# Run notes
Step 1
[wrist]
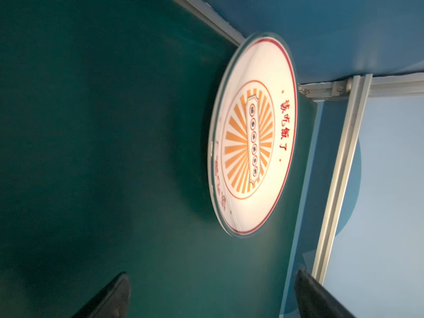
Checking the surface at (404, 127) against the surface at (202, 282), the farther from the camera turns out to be the surface at (404, 127).
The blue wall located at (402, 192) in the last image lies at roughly 14.1 inches from the camera.
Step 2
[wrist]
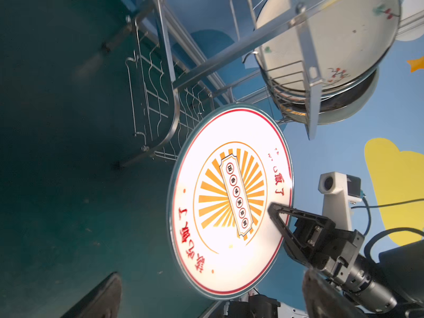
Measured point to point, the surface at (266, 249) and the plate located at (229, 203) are 3.6 inches apart.
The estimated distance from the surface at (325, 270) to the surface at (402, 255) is 4.4 inches.
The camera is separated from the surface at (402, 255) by 8.5 inches.
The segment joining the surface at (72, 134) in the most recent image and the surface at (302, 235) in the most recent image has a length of 14.1 inches.
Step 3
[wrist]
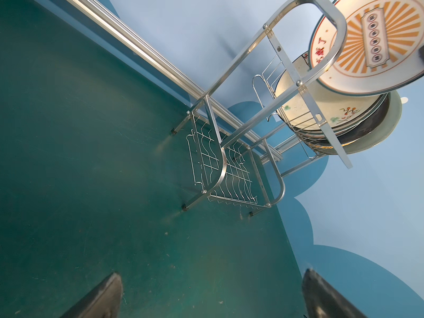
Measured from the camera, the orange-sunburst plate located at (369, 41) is 12.3 inches away.
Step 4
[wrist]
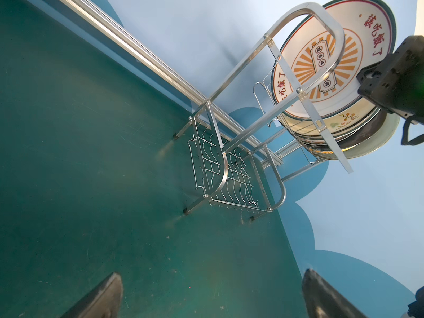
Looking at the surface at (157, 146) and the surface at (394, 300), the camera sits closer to the surface at (157, 146).
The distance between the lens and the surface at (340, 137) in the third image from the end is 27.2 inches.
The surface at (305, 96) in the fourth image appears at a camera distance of 11.4 inches.
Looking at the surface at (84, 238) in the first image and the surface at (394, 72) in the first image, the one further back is the surface at (394, 72) in the first image.
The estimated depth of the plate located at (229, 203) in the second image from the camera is 7.7 inches.
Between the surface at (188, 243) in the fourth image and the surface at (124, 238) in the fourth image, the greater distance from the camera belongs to the surface at (188, 243) in the fourth image.
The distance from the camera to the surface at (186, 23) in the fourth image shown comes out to 19.5 inches.
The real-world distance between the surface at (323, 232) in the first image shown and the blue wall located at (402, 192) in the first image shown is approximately 6.6 inches.
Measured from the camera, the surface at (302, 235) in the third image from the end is 9.3 inches away.
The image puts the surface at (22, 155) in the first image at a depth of 2.9 inches.
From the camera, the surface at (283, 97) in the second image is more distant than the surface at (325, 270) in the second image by 5.5 inches.
